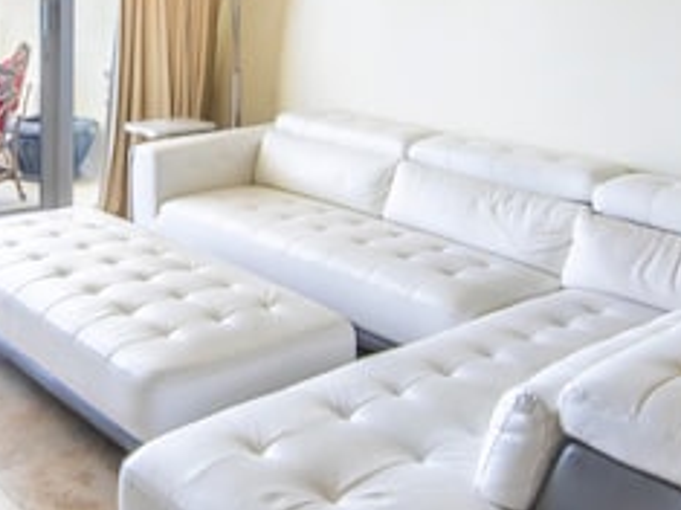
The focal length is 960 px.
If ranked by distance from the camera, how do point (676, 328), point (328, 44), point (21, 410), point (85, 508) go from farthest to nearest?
point (328, 44) > point (21, 410) > point (85, 508) > point (676, 328)

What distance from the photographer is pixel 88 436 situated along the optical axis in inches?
117

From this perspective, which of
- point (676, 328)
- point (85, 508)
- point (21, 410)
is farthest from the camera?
point (21, 410)

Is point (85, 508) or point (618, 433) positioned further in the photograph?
point (85, 508)

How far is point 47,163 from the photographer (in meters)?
4.94

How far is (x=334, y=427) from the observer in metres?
2.19

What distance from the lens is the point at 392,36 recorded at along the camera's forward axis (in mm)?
4506

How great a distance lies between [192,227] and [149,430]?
1590mm

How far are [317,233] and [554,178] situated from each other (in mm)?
863

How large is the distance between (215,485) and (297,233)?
1.86m

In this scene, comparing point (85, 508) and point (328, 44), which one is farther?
point (328, 44)

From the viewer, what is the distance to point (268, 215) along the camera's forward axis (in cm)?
392

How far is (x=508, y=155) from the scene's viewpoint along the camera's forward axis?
3.86 meters

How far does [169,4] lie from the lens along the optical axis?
501cm

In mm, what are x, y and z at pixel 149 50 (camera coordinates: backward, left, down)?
(-4990, 1017, -1093)

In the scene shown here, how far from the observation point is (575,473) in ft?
6.13

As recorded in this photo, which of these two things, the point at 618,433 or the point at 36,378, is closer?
the point at 618,433

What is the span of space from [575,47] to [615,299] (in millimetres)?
1129

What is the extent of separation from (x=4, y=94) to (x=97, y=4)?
0.76m

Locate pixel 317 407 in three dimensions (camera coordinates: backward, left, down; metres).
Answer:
(-2.28, 0.07, 0.34)

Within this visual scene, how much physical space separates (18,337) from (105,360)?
0.50 meters

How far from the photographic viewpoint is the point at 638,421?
1790 millimetres

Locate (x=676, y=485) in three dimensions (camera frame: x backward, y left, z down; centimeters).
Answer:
(-175, -51, 35)
